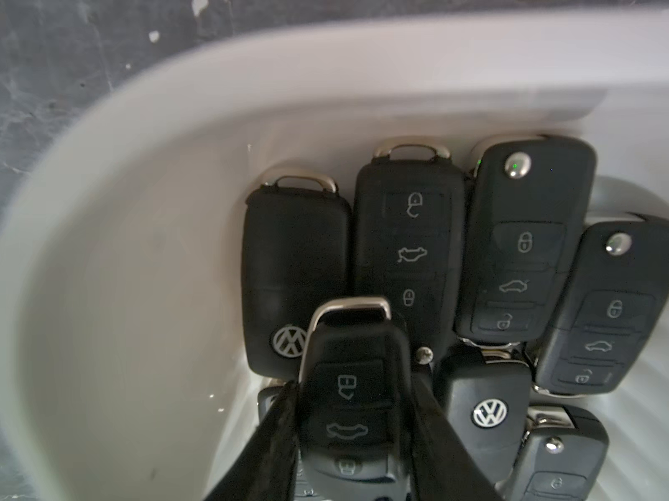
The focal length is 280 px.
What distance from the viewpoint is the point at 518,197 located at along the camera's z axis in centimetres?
7.1

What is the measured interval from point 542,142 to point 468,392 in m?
0.077

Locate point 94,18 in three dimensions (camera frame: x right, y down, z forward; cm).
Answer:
(-6.7, -6.1, 8.1)

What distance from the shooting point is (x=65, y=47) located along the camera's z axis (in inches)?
3.31

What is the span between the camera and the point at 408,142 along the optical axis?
0.075m

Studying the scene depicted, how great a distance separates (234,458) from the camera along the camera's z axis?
99mm

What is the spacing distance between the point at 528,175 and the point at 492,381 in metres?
0.065

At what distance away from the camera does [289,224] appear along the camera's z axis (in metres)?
0.079

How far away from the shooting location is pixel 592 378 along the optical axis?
0.092 metres

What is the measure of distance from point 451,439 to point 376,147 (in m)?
0.073

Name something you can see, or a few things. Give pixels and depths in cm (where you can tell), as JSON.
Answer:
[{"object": "car key", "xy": [354, 408], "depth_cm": 7.5}, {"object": "storage box", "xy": [169, 130]}]

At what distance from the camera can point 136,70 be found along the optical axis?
8.5 centimetres

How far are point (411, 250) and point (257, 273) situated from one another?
1.76 inches

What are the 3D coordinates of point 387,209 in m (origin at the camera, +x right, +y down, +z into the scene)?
(0.015, -0.011, 0.076)

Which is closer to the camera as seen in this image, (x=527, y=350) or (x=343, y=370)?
(x=343, y=370)

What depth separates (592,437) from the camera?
101mm

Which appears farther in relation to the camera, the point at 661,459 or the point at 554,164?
the point at 661,459
